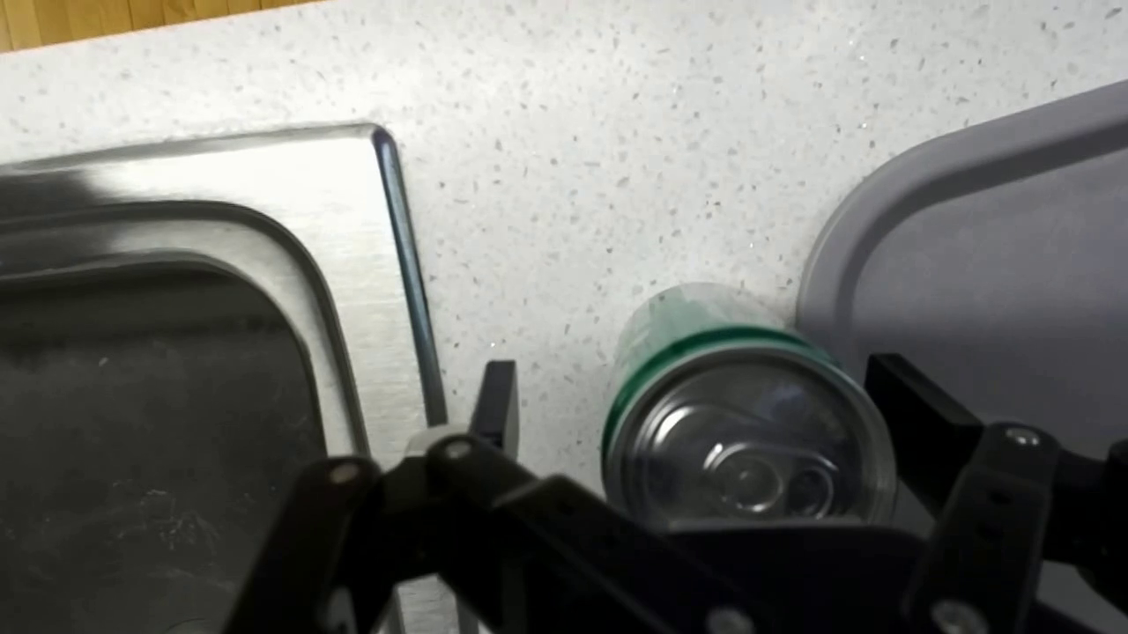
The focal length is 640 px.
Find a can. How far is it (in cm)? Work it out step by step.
Location: (745, 434)
Edges: (610, 407), (870, 401)
Apparent span = sqrt((870 - 610)^2 + (407 - 401)^2) = 260 px
True span: about 4.9 cm
Depth = focal length * true span / apparent span = 640 * 4.9 / 260 = 12.1 cm
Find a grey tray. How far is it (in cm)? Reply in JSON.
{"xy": [965, 276], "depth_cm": 20.9}
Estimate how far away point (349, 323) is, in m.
0.232
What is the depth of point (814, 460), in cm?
12.0
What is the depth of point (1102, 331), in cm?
20.7
